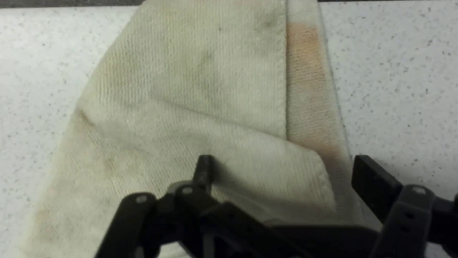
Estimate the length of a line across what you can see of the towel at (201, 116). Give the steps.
Actual span ≈ 18.5 cm
Edges: (63, 136), (335, 97)
Span in the image = √((335 − 63)² + (136 − 97)²) = 275 px
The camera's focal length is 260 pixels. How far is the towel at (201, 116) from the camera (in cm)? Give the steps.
Depth = focal length × actual span / span in the image = 260 × 18.5 / 275 = 17.5 cm
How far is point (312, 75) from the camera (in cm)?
16.9
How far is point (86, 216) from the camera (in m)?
0.179
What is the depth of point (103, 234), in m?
0.178
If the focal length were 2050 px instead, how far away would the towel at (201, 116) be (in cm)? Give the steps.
Depth = focal length × actual span / span in the image = 2050 × 18.5 / 275 = 137.9 cm
